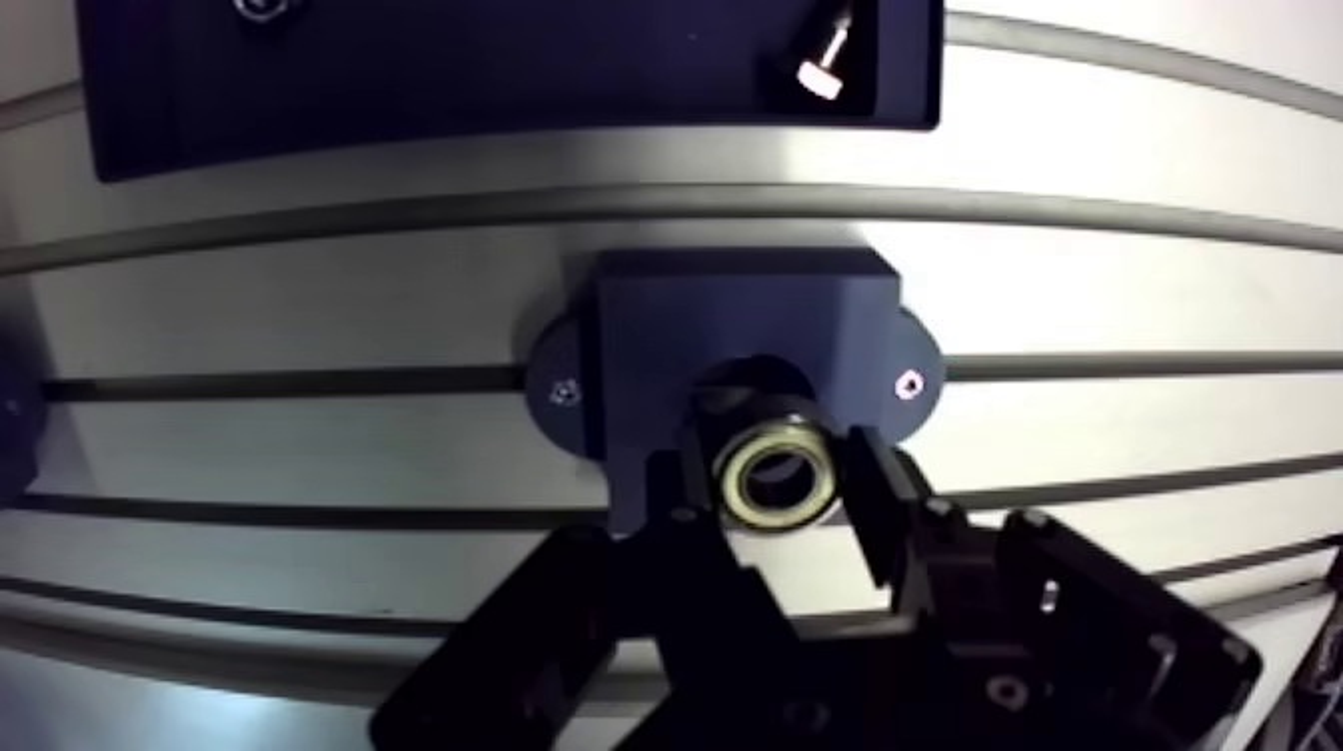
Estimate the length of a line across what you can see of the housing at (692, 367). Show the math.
Real span ≈ 10.3 cm
Opposite edges: (533, 420), (898, 299)
Apparent span = √((898 − 533)² + (420 − 299)²) = 385 px
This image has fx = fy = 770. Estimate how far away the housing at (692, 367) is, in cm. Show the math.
Distance from the camera = focal length × real span ÷ apparent span = 770 × 10.3 ÷ 385 = 20.6 cm
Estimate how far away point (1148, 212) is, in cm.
20.0
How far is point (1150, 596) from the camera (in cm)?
10.4
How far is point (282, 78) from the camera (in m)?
0.173
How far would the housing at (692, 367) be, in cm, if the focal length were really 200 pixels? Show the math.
Distance from the camera = focal length × real span ÷ apparent span = 200 × 10.3 ÷ 385 = 5.4 cm
